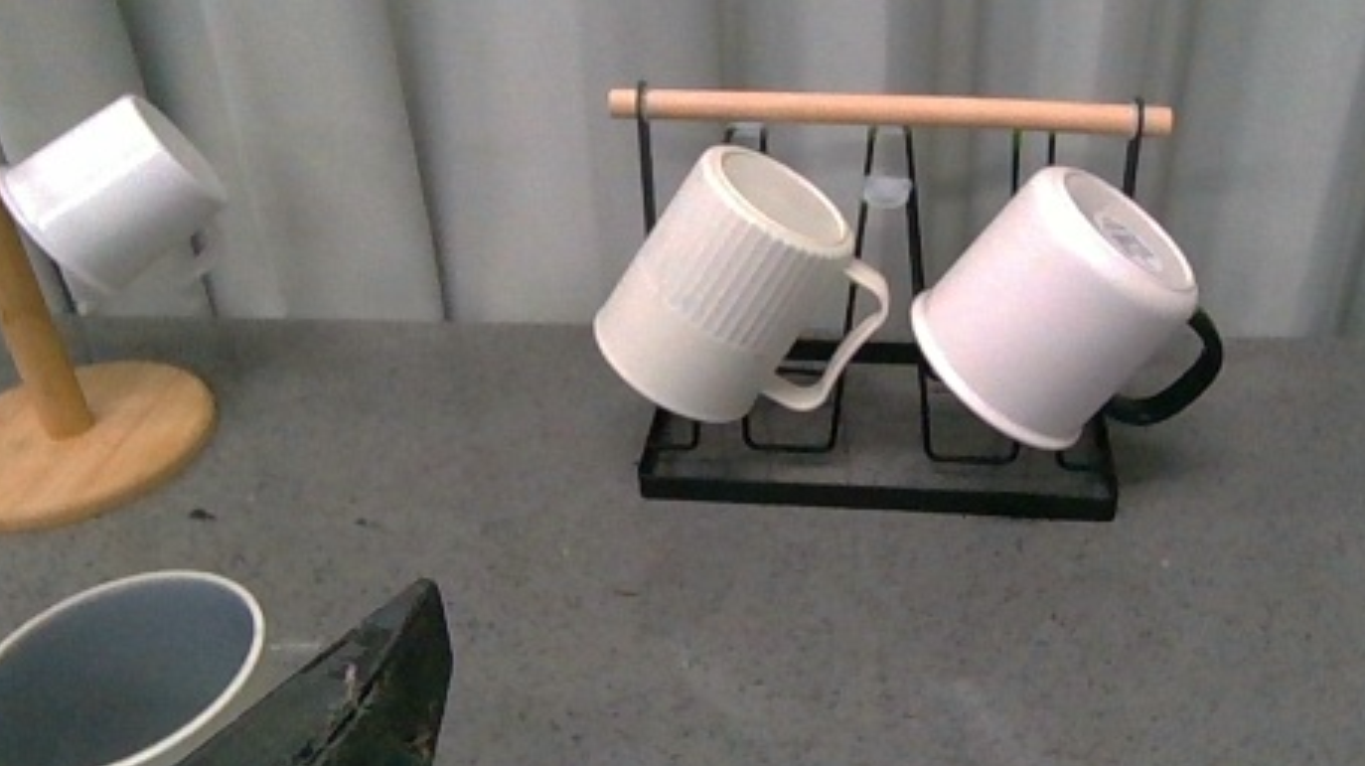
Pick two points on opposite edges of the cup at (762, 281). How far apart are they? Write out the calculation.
Real size ≈ 11.4 cm
Endpoints: (676, 412), (821, 194)
Size in pixels = √((821 - 676)² + (412 - 194)²) = 262 px
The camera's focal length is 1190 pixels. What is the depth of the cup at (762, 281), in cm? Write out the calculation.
Distance = focal length · real size / size in pixels = 1190 · 11.4 / 262 = 51.8 cm
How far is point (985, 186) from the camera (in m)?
0.607
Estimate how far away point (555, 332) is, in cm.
70.0
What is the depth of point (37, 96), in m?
0.623
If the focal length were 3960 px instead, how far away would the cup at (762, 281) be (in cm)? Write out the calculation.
Distance = focal length · real size / size in pixels = 3960 · 11.4 / 262 = 172.3 cm
